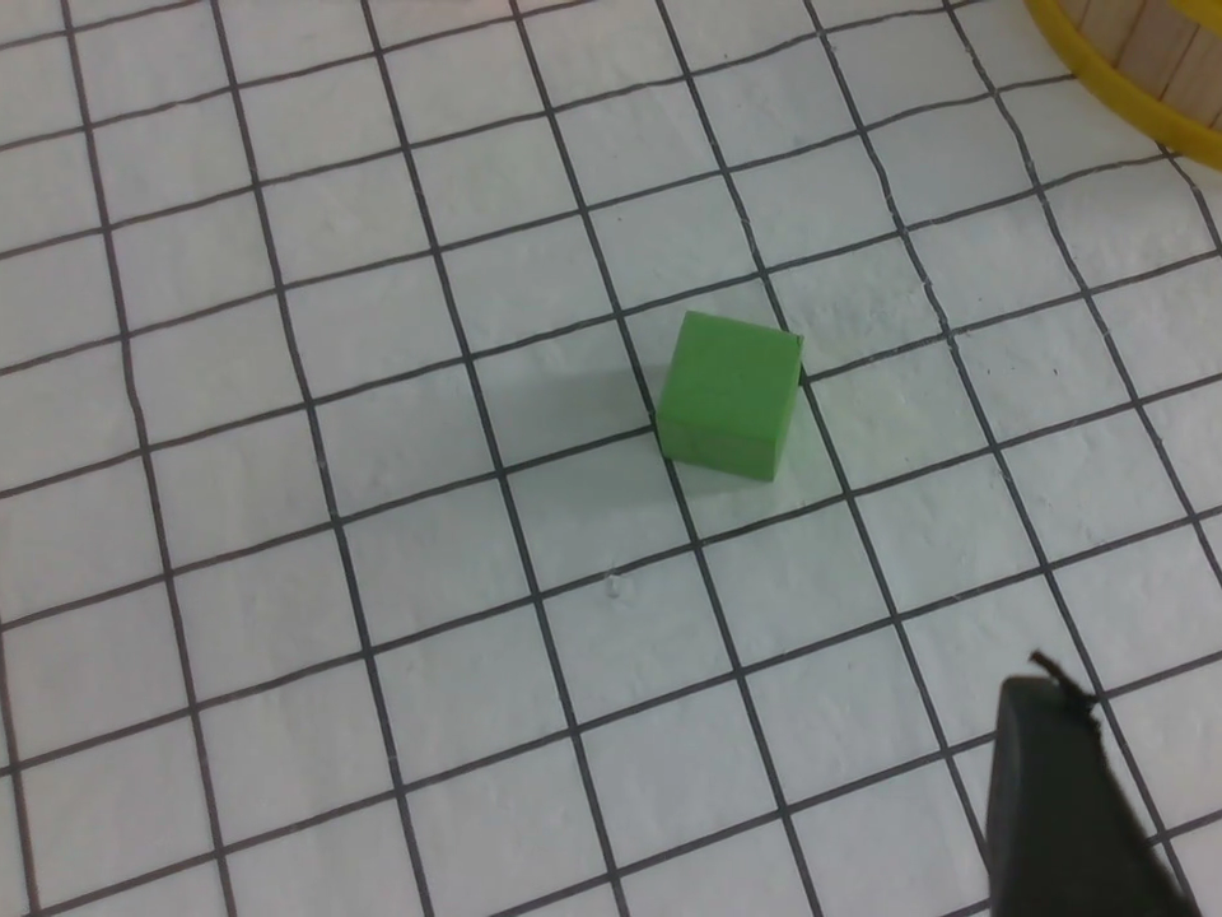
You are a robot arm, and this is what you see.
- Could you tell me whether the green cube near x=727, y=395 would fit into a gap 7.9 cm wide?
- yes
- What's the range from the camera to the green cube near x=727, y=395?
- About 31.6 cm.
